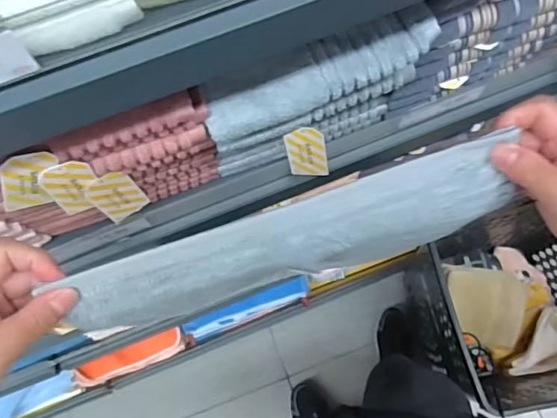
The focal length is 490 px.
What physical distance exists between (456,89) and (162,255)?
0.383m

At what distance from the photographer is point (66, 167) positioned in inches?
14.54

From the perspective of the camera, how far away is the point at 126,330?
1.094 metres

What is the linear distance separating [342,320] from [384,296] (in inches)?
5.82

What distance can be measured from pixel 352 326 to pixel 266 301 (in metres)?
0.350

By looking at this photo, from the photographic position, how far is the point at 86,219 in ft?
1.712

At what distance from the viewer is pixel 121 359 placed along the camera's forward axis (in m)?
1.252

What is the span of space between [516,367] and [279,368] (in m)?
0.656

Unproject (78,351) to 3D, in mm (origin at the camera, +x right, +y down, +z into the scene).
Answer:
(-447, 320, 1097)

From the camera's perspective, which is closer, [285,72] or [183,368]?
[285,72]

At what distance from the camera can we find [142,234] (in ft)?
1.777

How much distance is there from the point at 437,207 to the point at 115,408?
136.9cm

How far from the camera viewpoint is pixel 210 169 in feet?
1.666

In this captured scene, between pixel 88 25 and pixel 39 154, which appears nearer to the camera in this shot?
pixel 88 25

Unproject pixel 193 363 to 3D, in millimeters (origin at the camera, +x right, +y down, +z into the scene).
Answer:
(-262, 475, 1504)

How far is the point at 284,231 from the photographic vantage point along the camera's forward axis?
1.101 ft

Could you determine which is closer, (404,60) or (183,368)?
(404,60)

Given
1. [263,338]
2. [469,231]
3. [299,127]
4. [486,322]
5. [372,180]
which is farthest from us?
[263,338]

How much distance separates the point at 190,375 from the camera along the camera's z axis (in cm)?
149.7

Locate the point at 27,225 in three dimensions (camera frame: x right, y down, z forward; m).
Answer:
(-0.243, 0.016, 0.474)

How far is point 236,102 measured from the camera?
38.5 cm

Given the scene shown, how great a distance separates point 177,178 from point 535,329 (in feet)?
3.774

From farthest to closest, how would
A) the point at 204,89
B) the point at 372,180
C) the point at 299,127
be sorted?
the point at 299,127, the point at 204,89, the point at 372,180
